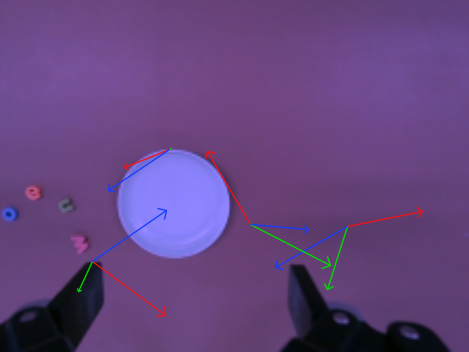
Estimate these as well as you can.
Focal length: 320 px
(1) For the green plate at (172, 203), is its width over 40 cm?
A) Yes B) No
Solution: B
